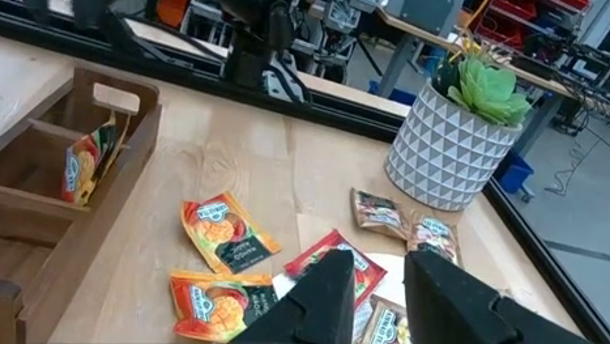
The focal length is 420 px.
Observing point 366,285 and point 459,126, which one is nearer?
point 366,285

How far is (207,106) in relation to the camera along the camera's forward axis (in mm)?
532

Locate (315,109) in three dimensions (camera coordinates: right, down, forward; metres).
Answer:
(0.016, -0.086, 0.589)

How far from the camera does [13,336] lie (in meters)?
0.206

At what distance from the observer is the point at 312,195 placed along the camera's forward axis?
0.447 m

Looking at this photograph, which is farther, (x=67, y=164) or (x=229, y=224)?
(x=229, y=224)

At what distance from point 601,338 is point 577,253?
2.395 m

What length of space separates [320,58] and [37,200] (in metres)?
1.949

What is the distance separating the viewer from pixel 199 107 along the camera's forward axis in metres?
0.521

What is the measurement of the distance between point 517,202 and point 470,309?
115.38 inches

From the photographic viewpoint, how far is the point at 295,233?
0.388m

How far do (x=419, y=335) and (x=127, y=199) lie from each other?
1.035 ft

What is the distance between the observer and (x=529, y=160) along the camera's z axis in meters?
3.344

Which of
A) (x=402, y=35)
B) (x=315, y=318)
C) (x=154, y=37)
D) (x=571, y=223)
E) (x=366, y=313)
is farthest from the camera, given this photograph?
(x=571, y=223)

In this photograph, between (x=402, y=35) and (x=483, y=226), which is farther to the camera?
(x=402, y=35)

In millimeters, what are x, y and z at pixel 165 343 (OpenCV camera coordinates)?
(-85, 105, 262)

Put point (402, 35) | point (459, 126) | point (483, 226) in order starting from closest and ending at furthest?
1. point (459, 126)
2. point (483, 226)
3. point (402, 35)

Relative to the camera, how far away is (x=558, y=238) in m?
2.414

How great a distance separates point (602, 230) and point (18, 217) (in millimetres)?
3321

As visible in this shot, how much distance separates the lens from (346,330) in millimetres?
79

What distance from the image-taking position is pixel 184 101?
0.525 metres

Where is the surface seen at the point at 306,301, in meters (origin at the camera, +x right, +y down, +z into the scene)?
(0.000, 0.022, 0.071)
